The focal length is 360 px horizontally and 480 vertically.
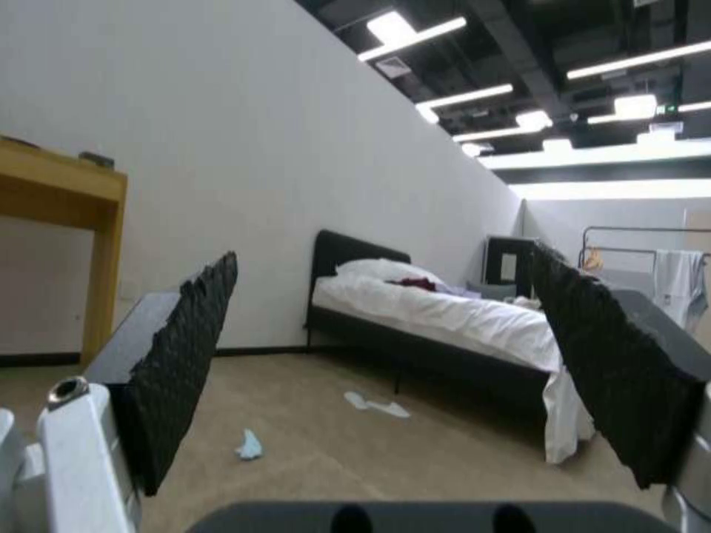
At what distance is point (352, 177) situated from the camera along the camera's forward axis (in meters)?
3.45

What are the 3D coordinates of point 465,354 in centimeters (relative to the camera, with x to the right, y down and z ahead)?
(65.6, 39.3, 215.2)

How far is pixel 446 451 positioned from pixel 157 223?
1933 millimetres

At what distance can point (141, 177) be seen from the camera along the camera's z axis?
7.009ft

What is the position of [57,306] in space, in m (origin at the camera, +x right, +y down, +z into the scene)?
(-1.583, 0.154, 1.897)

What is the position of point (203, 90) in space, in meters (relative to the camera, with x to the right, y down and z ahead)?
(-1.011, -0.881, 2.376)

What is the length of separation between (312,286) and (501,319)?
1635 millimetres

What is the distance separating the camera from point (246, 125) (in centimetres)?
262.2

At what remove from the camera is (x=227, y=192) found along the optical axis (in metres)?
2.54

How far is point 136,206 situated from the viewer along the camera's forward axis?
6.968 feet

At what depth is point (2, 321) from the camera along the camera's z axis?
174.9 cm

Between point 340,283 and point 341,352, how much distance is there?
663 mm

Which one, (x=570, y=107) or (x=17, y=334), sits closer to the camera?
(x=17, y=334)

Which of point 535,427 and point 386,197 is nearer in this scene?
point 535,427

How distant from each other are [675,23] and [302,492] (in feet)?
21.63

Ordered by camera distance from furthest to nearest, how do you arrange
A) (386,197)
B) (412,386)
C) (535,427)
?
(386,197) → (412,386) → (535,427)

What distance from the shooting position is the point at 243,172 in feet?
8.59

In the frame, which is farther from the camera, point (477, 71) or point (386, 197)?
point (477, 71)

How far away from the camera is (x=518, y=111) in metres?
7.23

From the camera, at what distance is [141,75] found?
6.917ft

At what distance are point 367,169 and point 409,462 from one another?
2.47 meters

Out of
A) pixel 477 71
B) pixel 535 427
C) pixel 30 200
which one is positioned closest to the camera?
pixel 30 200

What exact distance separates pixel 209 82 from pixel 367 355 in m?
2.17
